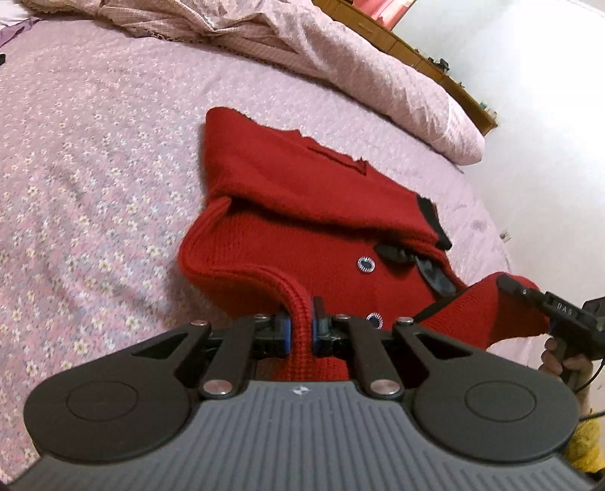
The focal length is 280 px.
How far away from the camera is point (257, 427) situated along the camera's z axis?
0.154 feet

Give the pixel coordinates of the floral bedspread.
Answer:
[94, 169]

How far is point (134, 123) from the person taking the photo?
0.28m

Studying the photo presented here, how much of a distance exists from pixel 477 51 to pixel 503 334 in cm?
299.8

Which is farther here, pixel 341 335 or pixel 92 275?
pixel 92 275

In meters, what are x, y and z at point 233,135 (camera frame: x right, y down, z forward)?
(-0.078, -0.117, 0.303)

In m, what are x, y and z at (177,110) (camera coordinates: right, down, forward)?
(-0.172, -0.176, 0.335)

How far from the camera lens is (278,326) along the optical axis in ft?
0.35

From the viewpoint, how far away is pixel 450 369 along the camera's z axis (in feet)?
0.20

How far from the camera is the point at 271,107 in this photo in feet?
1.57

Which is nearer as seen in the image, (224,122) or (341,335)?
(341,335)

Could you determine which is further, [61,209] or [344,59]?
[344,59]

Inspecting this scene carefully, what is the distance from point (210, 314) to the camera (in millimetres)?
209

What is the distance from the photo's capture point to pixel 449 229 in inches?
21.75

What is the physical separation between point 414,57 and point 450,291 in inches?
96.65

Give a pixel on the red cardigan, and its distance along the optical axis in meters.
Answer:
[303,196], 0.313 meters

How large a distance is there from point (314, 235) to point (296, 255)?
40 millimetres

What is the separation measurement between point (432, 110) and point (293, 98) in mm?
539

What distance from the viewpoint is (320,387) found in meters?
0.06
